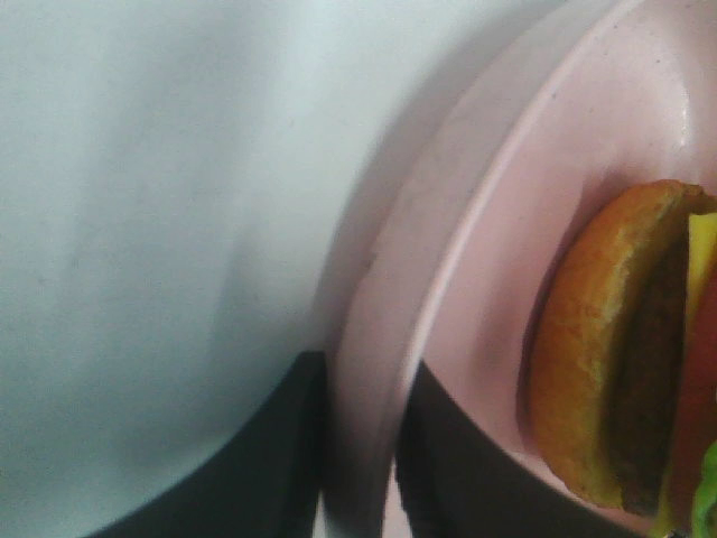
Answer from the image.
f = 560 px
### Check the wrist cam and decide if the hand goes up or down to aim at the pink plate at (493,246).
up

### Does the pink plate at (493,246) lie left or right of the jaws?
right

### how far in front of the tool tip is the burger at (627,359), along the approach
0.02 m

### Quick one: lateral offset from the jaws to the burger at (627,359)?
0.07 m to the right

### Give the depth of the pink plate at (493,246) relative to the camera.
0.14 m

